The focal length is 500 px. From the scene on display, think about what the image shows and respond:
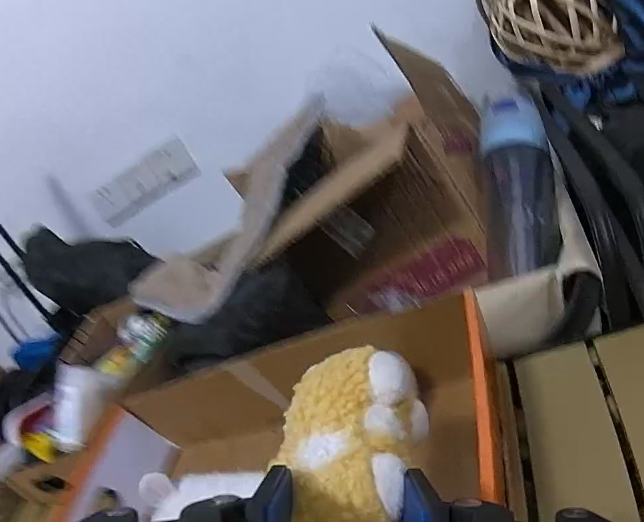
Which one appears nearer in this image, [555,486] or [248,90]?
[555,486]

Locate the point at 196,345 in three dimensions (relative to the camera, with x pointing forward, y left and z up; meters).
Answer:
(0.457, 0.120, -0.077)

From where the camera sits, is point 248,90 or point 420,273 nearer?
point 420,273

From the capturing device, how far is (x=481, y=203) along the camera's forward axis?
467 mm

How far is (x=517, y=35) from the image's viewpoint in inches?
23.49

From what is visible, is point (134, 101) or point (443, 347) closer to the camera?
point (443, 347)

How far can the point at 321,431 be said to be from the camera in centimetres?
15.1

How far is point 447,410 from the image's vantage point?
0.314 metres

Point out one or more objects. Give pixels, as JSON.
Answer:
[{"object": "white plush", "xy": [205, 488]}]

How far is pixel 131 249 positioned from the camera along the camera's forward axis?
867 millimetres

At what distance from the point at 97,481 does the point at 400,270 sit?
1.143 feet

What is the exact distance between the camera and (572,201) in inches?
16.72

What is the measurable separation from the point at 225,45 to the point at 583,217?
2.172 ft

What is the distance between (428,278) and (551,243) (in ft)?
0.433

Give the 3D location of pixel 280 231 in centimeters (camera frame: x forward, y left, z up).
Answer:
(48.7, 4.0, 3.0)

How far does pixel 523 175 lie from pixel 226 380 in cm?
31.5

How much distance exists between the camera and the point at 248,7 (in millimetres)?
772

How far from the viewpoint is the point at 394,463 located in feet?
0.442
